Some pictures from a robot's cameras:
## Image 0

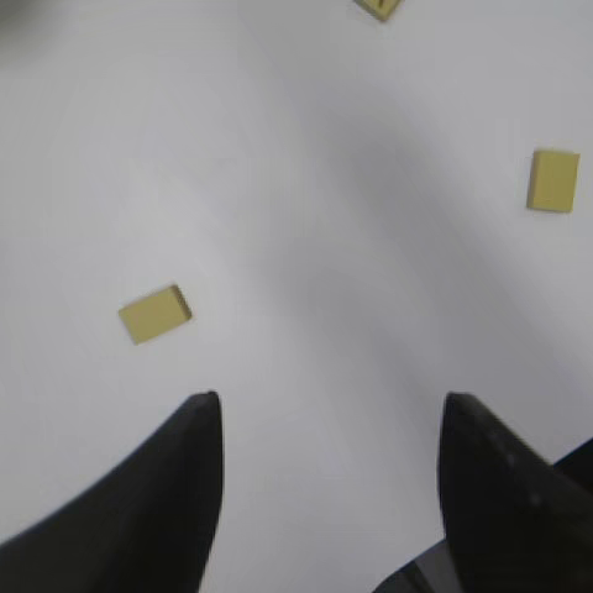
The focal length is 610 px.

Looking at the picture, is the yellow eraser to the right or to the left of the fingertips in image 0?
left
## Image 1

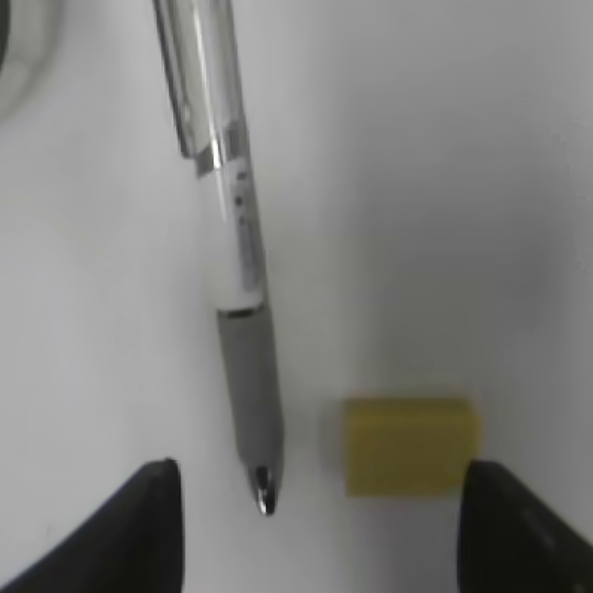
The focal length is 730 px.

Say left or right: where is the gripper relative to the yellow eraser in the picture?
left
